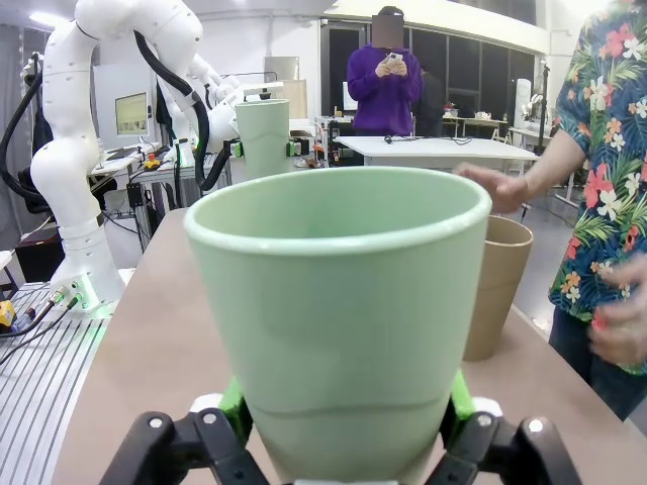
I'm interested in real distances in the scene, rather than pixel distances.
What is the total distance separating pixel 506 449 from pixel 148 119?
3.422m

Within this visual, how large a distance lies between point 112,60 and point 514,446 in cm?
631.5

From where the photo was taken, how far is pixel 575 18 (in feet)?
13.286

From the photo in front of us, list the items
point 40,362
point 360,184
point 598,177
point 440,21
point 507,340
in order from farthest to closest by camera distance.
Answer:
point 440,21, point 40,362, point 598,177, point 507,340, point 360,184

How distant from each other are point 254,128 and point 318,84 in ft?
18.779

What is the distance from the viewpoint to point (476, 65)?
544.3 centimetres

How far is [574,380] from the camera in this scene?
34.9cm

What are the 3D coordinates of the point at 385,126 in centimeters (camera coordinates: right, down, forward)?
(41.5, -85.0, 227.5)

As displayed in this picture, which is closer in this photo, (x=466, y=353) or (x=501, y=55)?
(x=466, y=353)

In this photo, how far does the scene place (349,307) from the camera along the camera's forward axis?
0.063 m

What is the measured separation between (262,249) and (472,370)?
15.90 inches

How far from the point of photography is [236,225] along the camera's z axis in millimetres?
107

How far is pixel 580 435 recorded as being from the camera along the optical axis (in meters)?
0.277

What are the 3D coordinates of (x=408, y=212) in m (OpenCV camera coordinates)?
(0.027, -0.013, 0.112)

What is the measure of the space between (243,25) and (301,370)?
6319 millimetres

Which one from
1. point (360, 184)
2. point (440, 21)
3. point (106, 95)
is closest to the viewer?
point (360, 184)

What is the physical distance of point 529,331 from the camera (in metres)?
0.443

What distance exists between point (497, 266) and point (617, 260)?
347mm

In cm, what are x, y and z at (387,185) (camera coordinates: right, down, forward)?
(2.1, -2.3, 11.5)

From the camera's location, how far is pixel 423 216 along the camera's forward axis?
0.358ft

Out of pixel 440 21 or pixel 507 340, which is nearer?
pixel 507 340

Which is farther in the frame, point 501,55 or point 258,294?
point 501,55

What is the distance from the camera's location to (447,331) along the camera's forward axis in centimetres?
7.4
